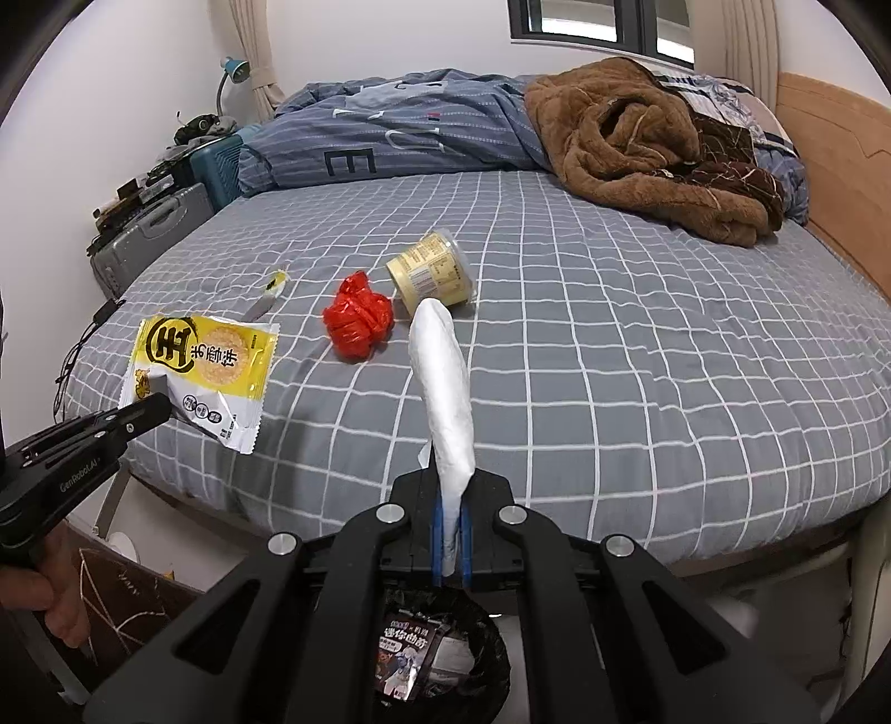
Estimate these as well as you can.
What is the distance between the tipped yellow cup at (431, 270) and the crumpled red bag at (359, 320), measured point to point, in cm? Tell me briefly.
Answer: Roughly 8.3 cm in a straight line.
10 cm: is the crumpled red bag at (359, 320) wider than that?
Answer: No.
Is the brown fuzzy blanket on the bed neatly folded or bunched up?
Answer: The brown fuzzy blanket is bunched up in a heap.
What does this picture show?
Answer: A black gripper holds something white and crumpled in front of a bed with a grey checked sheet, where some wrappers and other litter lie, while another gripper at the left holds a yellow and white snack packet.
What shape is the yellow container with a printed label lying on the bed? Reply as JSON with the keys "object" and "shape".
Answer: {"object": "yellow container", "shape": "cylindrical"}
